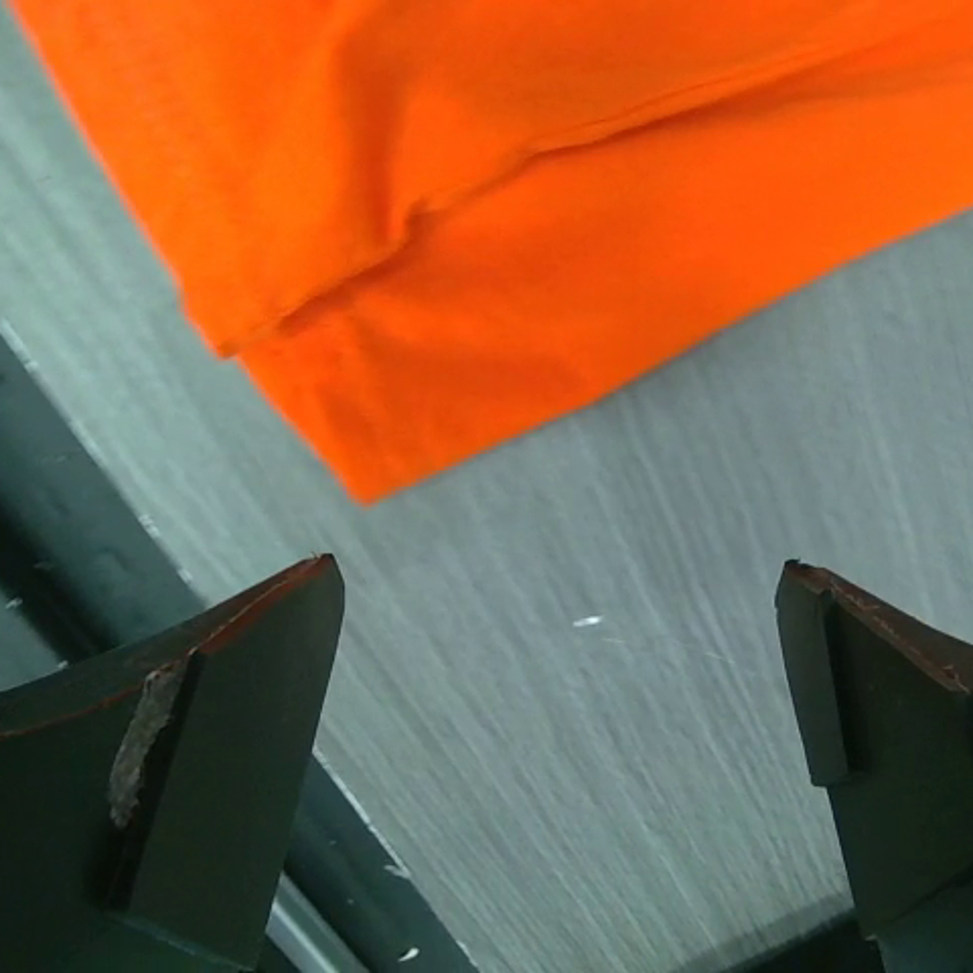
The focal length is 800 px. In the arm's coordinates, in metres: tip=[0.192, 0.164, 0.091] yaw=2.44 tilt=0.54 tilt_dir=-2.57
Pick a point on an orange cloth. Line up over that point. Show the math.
Orange cloth: pixel (448, 217)
Going straight down, the gripper lands at: (516, 452)
Offset right in the picture: about -0.016 m
Offset up in the picture: about 0.062 m
Picture right, in the arm's axes = (cos(yaw), sin(yaw)) = (cos(2.44), sin(2.44)) = (-0.764, 0.645)
Picture up, in the arm's axes = (-sin(yaw), cos(yaw)) = (-0.645, -0.764)
Move = offset right * picture right + offset up * picture up = -0.016 * (-0.764, 0.645) + 0.062 * (-0.645, -0.764) = (-0.028, -0.058) m
Target = tip + move = (0.192, 0.164) + (-0.028, -0.058) = (0.164, 0.106) m
Length of the move = sqrt((-0.028)^2 + (-0.058)^2) = 0.064 m
Lined up already (within 0.02 m)? 0.064 >= 0.02, so no
